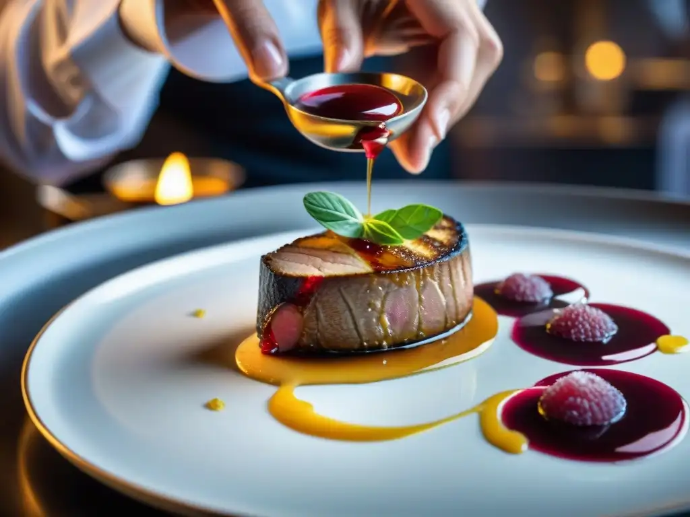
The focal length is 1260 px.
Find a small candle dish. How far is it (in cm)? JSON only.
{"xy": [182, 176], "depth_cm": 60.1}
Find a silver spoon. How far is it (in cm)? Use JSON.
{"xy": [347, 128], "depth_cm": 44.7}
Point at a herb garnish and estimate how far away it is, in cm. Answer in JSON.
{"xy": [370, 225], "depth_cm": 45.8}
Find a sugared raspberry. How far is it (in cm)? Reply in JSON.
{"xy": [582, 400], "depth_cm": 38.5}
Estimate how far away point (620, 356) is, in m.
0.431
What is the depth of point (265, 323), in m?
0.448
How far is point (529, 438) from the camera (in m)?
0.381
